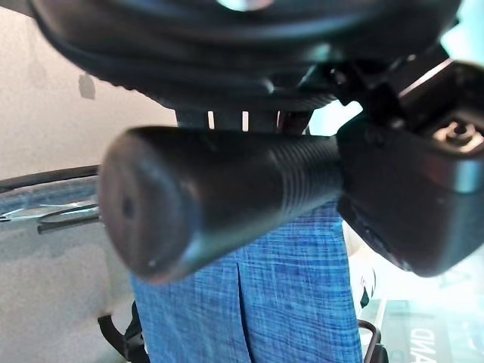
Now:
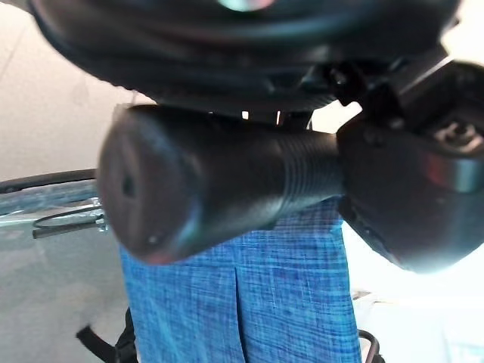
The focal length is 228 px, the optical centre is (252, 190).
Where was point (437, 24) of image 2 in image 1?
on the gripper
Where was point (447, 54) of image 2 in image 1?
on the gripper
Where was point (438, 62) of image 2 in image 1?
on the gripper
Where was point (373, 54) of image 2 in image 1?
on the gripper
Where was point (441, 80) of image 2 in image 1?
on the gripper
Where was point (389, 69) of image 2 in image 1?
on the gripper
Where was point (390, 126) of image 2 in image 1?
on the gripper
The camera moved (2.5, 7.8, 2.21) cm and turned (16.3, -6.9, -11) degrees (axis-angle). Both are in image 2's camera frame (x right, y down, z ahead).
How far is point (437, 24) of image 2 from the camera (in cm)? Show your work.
Match in image 1: it moves with the camera, so can't triangulate
Depth ≈ 4.1 cm
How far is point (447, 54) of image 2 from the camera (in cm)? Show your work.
Match in image 1: it moves with the camera, so can't triangulate
Depth ≈ 4.4 cm
